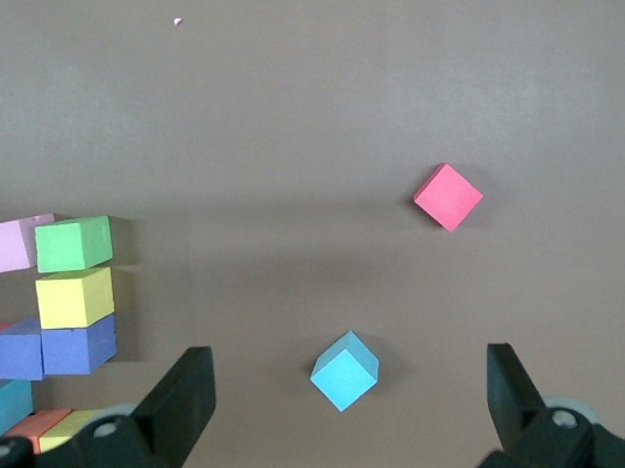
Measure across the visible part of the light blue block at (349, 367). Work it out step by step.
Real span ~ 7.6 cm
Edge pixels: (323, 391), (368, 351)
Apparent span = sqrt((368 - 323)**2 + (391 - 351)**2) = 60 px
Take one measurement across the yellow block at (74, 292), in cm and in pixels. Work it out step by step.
Real span ~ 6.9 cm
Edge pixels: (72, 272), (79, 327)
Apparent span = sqrt((79 - 72)**2 + (327 - 272)**2) = 55 px
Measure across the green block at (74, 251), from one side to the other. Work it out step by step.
Real span ~ 6.0 cm
Edge pixels: (71, 220), (76, 269)
Apparent span = sqrt((76 - 71)**2 + (269 - 220)**2) = 49 px
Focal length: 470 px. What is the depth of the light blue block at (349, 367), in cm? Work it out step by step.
Depth = focal length * real span / apparent span = 470 * 7.6 / 60 = 59.5 cm
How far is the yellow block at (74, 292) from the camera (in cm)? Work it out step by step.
Depth = focal length * real span / apparent span = 470 * 6.9 / 55 = 59.0 cm
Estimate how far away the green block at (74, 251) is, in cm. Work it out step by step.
Depth = focal length * real span / apparent span = 470 * 6.0 / 49 = 57.6 cm
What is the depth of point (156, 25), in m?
0.61
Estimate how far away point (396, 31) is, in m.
0.60
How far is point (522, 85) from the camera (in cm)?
60.1
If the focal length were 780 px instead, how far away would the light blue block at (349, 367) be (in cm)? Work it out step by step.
Depth = focal length * real span / apparent span = 780 * 7.6 / 60 = 98.8 cm
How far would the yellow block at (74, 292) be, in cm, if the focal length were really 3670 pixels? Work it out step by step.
Depth = focal length * real span / apparent span = 3670 * 6.9 / 55 = 460.4 cm
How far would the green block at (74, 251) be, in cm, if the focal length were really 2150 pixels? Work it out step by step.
Depth = focal length * real span / apparent span = 2150 * 6.0 / 49 = 263.3 cm
